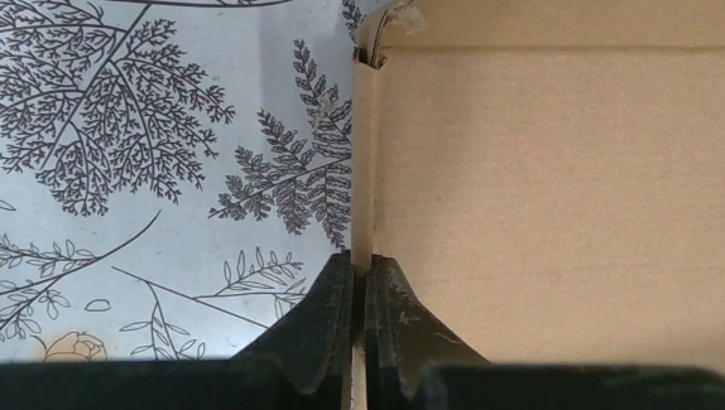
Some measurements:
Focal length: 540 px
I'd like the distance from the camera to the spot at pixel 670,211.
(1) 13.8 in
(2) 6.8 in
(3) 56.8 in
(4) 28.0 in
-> (2) 6.8 in
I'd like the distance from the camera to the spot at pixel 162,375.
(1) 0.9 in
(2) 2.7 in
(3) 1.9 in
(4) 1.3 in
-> (4) 1.3 in
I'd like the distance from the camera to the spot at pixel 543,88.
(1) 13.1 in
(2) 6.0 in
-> (2) 6.0 in
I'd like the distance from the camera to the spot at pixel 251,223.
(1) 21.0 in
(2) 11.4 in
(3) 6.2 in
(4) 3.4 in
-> (3) 6.2 in
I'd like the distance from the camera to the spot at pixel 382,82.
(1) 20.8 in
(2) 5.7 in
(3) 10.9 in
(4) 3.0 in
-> (2) 5.7 in
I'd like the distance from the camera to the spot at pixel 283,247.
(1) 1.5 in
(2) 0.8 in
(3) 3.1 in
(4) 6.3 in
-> (4) 6.3 in
